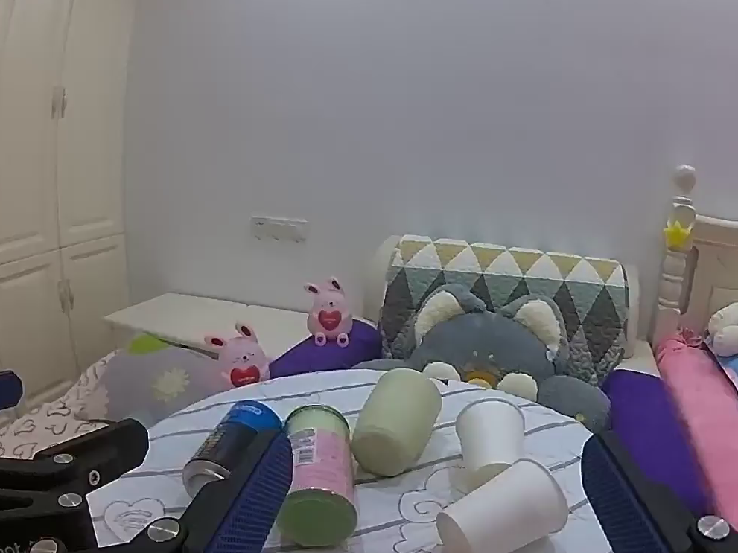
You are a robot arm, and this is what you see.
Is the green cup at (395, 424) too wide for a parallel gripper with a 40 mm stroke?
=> yes
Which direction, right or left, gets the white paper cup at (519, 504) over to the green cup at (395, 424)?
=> left
